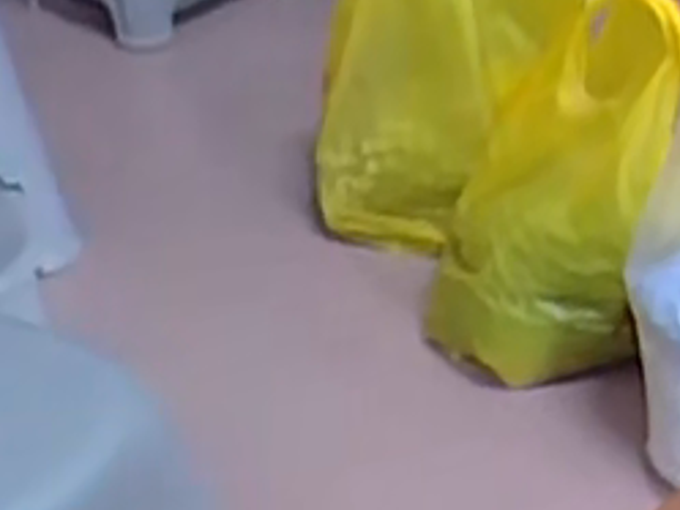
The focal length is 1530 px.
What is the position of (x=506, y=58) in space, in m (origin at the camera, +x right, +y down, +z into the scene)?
(0.173, -0.203, 1.588)

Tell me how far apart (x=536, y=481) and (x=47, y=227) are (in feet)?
1.96

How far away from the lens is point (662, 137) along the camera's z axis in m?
1.38

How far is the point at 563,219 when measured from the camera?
1.45 m

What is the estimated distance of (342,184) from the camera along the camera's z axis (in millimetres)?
1726

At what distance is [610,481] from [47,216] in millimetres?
679

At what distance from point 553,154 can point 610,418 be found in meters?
0.37

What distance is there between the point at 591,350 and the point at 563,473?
0.888 feet

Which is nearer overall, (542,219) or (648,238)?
(648,238)

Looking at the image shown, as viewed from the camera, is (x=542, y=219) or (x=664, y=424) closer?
(x=664, y=424)

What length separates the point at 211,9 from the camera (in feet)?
7.57

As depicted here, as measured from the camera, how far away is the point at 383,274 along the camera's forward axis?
5.400 ft

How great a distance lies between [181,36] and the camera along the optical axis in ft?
7.40

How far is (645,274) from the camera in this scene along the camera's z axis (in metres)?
1.29

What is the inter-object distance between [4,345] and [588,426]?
73.1 centimetres

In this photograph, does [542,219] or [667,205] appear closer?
[667,205]

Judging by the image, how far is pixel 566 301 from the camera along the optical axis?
1460mm

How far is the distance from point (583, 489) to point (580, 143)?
0.45 metres

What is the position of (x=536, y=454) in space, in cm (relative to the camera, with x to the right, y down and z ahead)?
(21.6, 21.8, 166.0)

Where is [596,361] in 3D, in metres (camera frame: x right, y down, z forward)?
(0.247, 0.102, 1.460)

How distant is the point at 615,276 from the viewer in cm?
144.2
